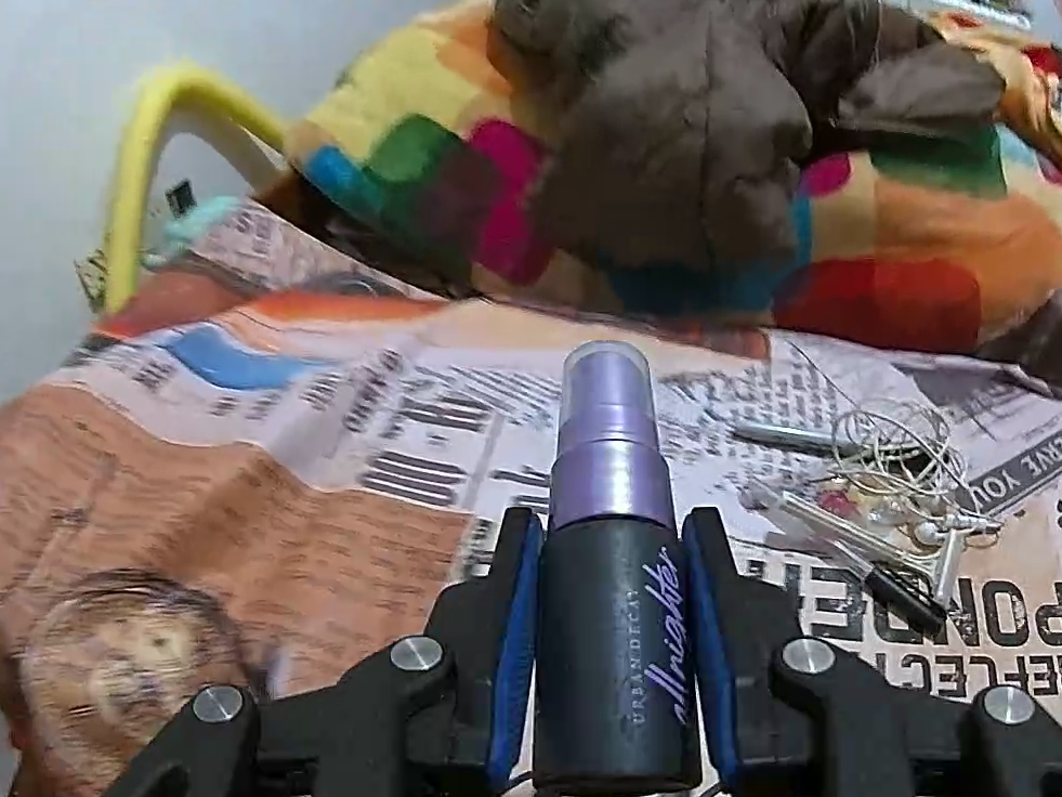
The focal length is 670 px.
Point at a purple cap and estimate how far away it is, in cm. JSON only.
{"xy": [608, 477], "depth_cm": 11.4}
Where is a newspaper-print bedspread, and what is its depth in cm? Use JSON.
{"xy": [235, 486], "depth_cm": 31.0}
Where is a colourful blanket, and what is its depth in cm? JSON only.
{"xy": [886, 229], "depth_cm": 49.7}
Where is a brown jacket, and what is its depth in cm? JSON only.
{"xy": [702, 96], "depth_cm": 40.7}
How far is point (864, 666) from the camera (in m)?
0.07
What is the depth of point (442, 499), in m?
0.34
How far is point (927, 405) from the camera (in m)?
0.40
